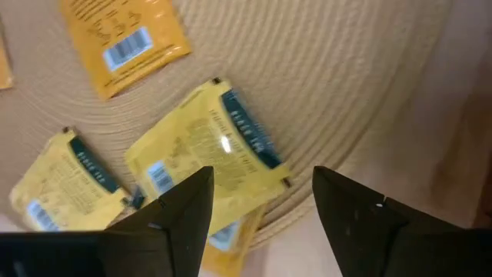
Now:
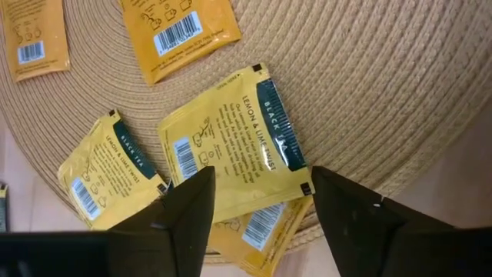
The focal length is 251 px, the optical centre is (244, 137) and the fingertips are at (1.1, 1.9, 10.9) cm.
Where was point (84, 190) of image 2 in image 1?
[43, 212]
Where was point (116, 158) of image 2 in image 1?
[75, 176]
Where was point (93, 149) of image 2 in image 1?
[48, 169]
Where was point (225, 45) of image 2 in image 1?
[177, 58]
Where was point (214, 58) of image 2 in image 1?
[167, 71]
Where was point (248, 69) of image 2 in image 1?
[209, 83]
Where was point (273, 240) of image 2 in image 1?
[237, 240]
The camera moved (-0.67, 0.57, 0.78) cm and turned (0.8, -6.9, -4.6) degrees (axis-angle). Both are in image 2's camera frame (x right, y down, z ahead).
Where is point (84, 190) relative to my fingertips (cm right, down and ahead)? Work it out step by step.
Match in image 1: (43, 212)
Lens distortion: small
Corrected for the turn = (43, 212) rotated by (-0.8, 6.9, 4.6) degrees = (83, 195)
Parallax in y = 195 − 190 = 5 px, too small to triangulate
Depth ≈ 17.1 cm
Right of the camera = (x − centre x) × depth / focal length = (84 − 244) × 17.1 / 251 = -10.9 cm
Down from the camera = (y − centre y) × depth / focal length = (190 − 137) × 17.1 / 251 = 3.6 cm
From the fingertips = (right, down, depth) − fingertips = (-10.9, 3.6, 17.1) − (1.1, 1.9, 10.9) = (-12.0, 1.7, 6.2) cm
Between the fingers? no
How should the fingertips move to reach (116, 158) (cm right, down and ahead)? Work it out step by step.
Match in image 1: (75, 176)
Lens distortion: small
Corrected for the turn = (75, 176) rotated by (-0.8, 6.9, 4.6) degrees = (113, 165)
Parallax in y = 165 − 158 = 7 px, too small to triangulate
Depth ≈ 16.0 cm
Right of the camera = (x − centre x) × depth / focal length = (116 − 244) × 16.0 / 251 = -8.2 cm
Down from the camera = (y − centre y) × depth / focal length = (158 − 137) × 16.0 / 251 = 1.3 cm
From the fingertips = (right, down, depth) − fingertips = (-8.2, 1.3, 16.0) − (1.1, 1.9, 10.9) = (-9.3, -0.6, 5.1) cm
Between the fingers? no
